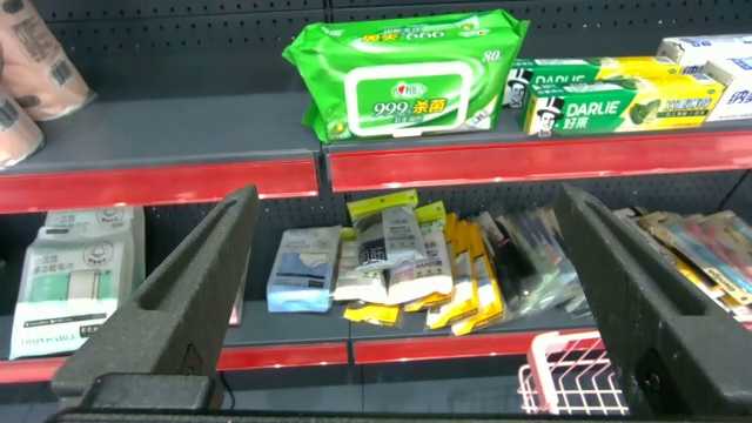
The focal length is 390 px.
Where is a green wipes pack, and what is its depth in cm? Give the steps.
Pixel: (405, 75)
Endpoints: (305, 84), (509, 69)
Size in pixels = sqrt((509 - 305)^2 + (84 - 69)^2) = 205 px
Actual size: about 19.3 cm
Depth = focal length * actual size / size in pixels = 390 * 19.3 / 205 = 36.7 cm
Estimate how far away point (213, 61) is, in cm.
57.3
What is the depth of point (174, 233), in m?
0.853
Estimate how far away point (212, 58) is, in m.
0.583
